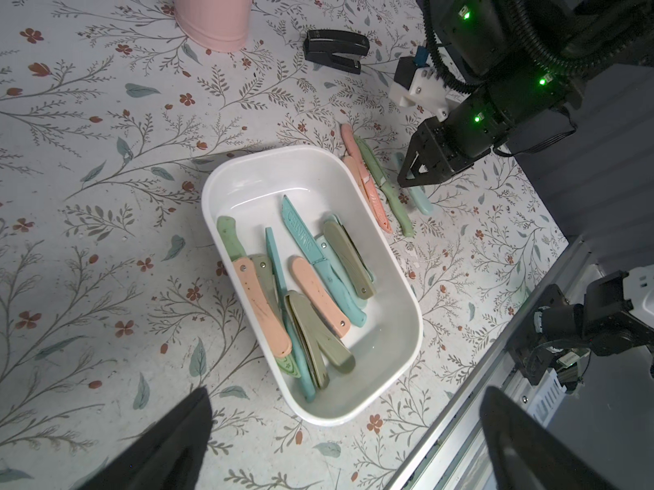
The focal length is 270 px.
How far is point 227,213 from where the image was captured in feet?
1.034

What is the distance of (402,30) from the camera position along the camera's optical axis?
0.587 meters

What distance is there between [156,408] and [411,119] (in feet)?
1.725

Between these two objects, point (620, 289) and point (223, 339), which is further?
point (620, 289)

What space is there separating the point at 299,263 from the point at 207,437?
0.223 meters

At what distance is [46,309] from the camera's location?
0.236 meters

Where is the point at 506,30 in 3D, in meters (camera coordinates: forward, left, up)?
(0.217, -0.149, 0.166)

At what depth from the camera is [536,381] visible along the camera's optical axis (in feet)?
1.304

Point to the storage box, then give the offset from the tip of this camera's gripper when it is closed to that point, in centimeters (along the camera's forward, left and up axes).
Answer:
[266,182], offset (23.3, 7.6, 11.9)

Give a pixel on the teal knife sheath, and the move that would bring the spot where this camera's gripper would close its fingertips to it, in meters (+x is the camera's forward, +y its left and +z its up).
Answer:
(301,231), offset (0.240, 0.036, 0.065)

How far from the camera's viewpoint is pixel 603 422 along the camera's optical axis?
435mm

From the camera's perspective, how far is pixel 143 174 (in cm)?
29.7

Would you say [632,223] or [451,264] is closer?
[451,264]

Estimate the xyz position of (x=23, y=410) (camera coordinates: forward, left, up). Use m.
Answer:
(0.214, 0.219, -0.112)

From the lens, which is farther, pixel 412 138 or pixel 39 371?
pixel 412 138

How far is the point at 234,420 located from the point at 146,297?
13.2cm

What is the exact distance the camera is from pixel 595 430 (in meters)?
0.423

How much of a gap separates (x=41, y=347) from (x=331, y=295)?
248mm

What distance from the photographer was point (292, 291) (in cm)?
28.1
